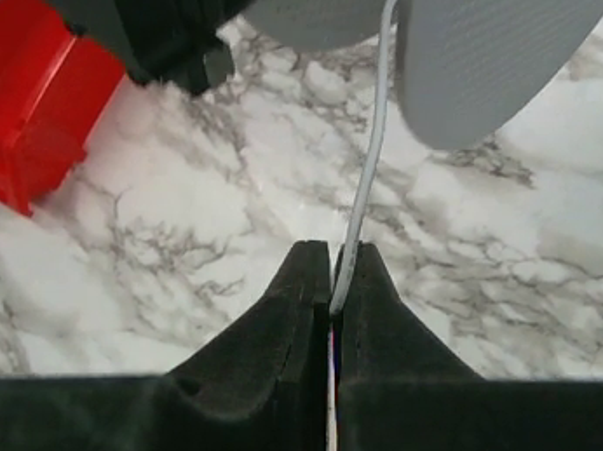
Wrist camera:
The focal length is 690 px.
Input: What depth would a depth sensor at the camera report for the point at (211, 53), in centimeters?
Output: 12.5 cm.
Input: please estimate depth for the point at (291, 195)
I need it in centimeters.
Output: 48.5 cm.
Input: Find the depth of the point at (211, 204). I need it in centimeters.
Output: 50.0 cm.
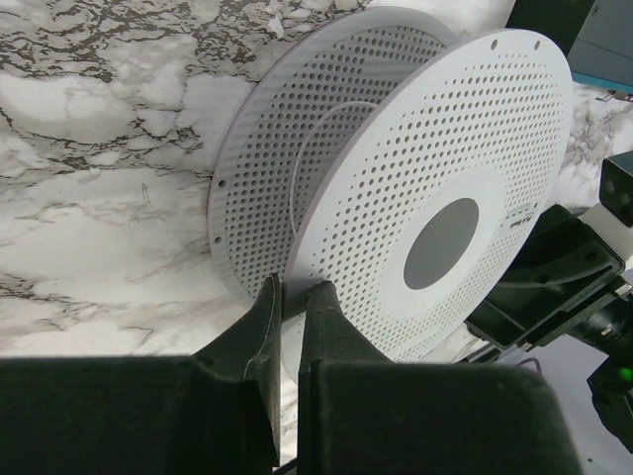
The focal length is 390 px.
Input: What depth would a depth sensor at the camera report for the point at (182, 314), in centimeters?
Output: 21.0 cm.
Input: please estimate depth for the point at (465, 49)
I need it in centimeters.
Output: 12.6 cm.
Input: Find the depth of the point at (466, 311). I need it in centimeters.
Output: 25.7 cm.
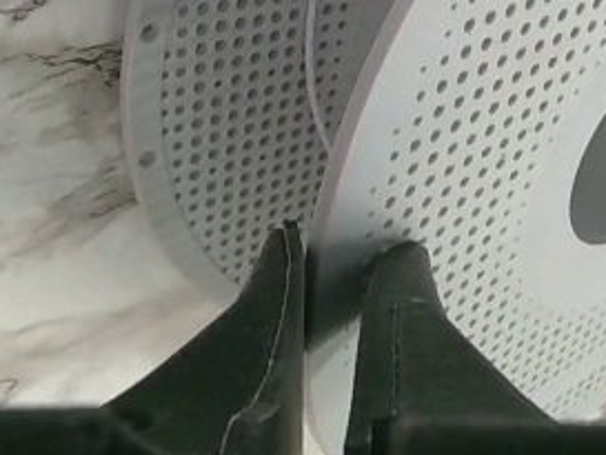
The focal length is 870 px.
Input: What depth would a depth sensor at the camera report for the point at (154, 278), in centimeters?
Output: 23.4 cm.
Input: please estimate depth for the point at (158, 316)
I need it in centimeters.
Output: 24.3 cm.
Input: Find the depth of the point at (513, 371). I need it in centimeters.
Output: 19.7 cm.
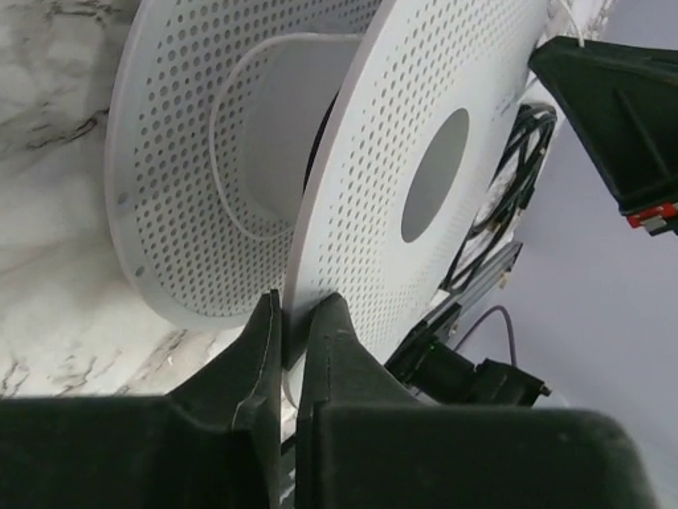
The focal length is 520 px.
Input: What depth would a depth sensor at the camera report for the point at (311, 141), in centimeters?
Output: 19.2 cm.
Input: please estimate depth for the point at (159, 367)
I need it in centimeters.
Output: 23.8 cm.
Input: Find the depth of the point at (291, 310). I need it in centimeters.
Output: 12.2 cm.
